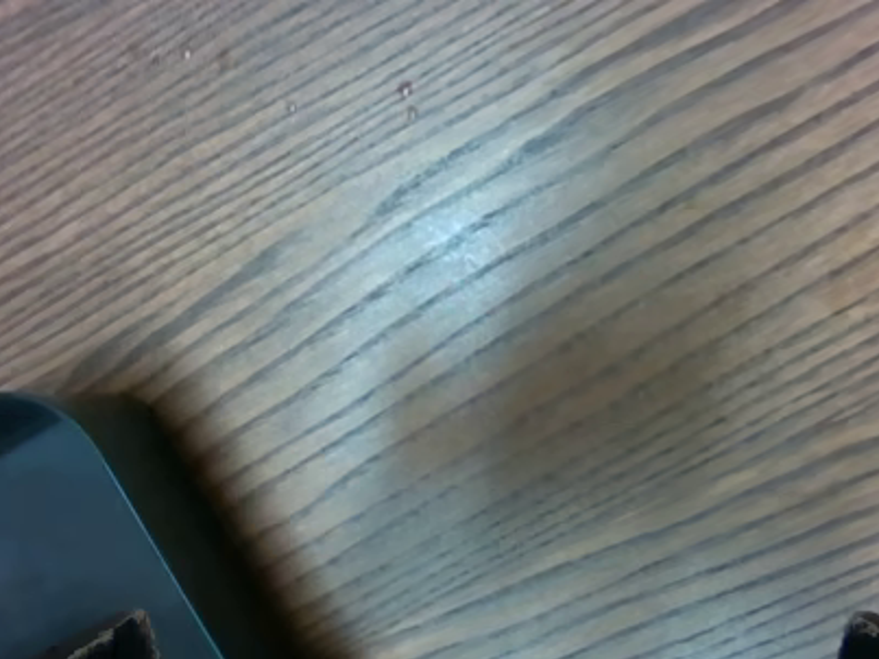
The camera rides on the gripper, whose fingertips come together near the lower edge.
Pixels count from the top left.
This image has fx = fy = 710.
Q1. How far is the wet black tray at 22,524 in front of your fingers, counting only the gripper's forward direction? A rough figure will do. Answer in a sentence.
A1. Along the gripper's pointing direction, the wet black tray at 22,524 lies ahead of the fingertips by 11 cm.

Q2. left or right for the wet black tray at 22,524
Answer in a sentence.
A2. In this image, the wet black tray at 22,524 sits on the gripper's left.

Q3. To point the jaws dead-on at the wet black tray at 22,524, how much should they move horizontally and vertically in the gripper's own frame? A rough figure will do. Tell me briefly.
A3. You'd move 15 cm to the left and 6 cm down.

